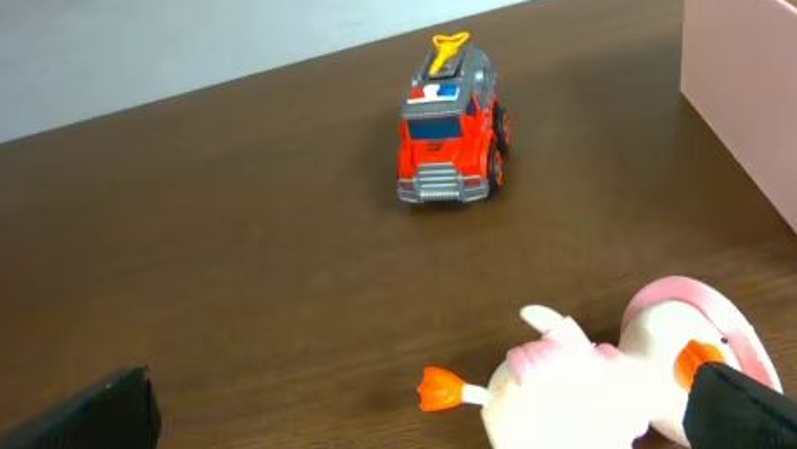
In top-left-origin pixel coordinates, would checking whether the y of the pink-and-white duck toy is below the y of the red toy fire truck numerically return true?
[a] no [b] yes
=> a
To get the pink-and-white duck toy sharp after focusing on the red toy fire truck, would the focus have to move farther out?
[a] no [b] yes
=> a
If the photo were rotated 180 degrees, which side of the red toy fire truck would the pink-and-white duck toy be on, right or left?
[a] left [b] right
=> a
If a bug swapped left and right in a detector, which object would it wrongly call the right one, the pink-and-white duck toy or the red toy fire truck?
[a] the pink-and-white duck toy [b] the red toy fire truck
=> b
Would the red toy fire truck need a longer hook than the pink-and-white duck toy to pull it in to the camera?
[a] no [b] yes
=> b
